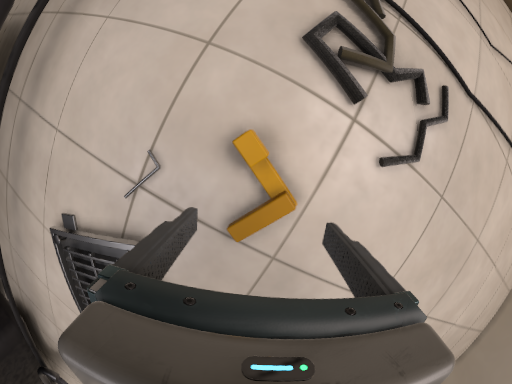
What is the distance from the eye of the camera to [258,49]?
1.096 ft

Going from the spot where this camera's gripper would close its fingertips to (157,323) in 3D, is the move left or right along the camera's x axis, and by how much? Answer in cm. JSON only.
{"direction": "left", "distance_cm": 3.5}

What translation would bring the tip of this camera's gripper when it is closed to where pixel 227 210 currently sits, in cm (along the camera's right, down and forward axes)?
(-6.0, 0.0, 19.3)

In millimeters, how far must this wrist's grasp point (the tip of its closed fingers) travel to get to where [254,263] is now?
245

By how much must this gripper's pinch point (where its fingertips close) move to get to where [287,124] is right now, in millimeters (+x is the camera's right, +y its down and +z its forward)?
(51, -156, 159)

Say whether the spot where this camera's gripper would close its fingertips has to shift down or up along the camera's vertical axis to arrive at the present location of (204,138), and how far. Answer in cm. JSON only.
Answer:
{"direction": "up", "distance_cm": 13.3}

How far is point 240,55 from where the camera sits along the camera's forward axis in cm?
33.7

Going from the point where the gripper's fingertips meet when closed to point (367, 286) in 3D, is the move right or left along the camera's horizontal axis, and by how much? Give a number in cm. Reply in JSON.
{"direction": "right", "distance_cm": 6.3}

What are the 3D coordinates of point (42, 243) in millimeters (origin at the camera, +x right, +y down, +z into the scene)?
(-725, 175, 437)

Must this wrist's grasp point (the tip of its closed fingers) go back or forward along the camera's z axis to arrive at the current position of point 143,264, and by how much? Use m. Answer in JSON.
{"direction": "back", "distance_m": 0.109}

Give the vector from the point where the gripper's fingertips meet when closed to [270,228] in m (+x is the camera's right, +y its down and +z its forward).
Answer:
(0.023, 0.036, 0.199)

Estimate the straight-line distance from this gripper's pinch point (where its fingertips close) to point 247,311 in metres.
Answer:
0.142

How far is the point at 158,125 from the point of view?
0.366 meters

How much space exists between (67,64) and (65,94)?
0.298ft

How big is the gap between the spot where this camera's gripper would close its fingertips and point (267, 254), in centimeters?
23.1

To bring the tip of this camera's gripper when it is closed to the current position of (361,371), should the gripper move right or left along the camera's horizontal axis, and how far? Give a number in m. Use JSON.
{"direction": "right", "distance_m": 0.023}

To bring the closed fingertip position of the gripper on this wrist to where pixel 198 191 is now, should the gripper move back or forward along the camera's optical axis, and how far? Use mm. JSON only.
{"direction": "forward", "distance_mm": 186}

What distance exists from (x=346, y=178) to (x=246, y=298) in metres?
0.366

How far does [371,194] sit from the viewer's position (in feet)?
1.274

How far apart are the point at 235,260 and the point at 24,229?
0.819 m
